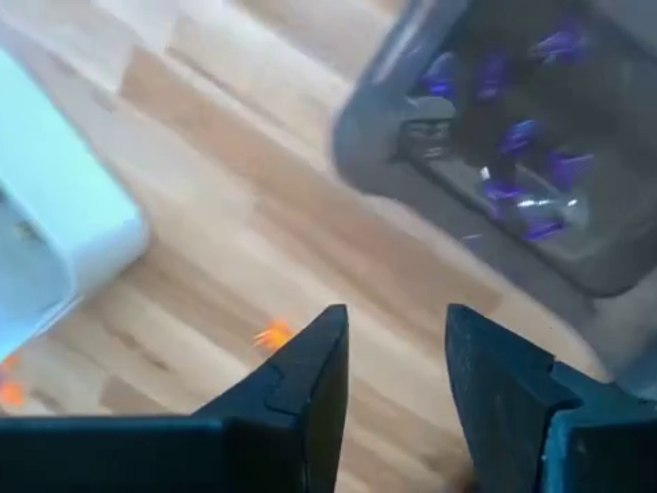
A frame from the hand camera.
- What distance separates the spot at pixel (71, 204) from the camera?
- Approx. 28.4cm
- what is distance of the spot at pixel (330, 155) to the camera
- Approx. 28.1cm
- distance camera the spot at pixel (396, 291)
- Approx. 29.8cm
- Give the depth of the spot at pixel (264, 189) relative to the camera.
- Approx. 30.2cm
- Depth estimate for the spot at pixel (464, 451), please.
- Approx. 32.4cm
